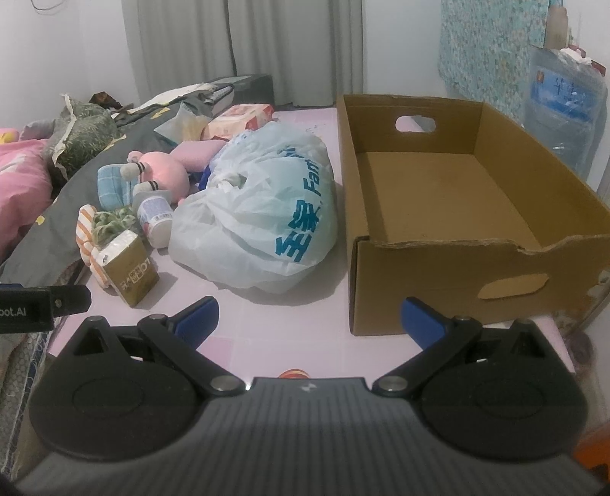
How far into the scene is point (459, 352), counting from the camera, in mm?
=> 65 millimetres
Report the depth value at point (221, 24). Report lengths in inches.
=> 76.8 inches
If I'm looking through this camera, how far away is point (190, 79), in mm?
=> 2280 millimetres
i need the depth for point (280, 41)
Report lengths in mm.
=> 2019 millimetres
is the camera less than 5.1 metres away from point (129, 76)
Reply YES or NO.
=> YES
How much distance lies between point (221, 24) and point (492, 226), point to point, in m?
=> 2.715 metres
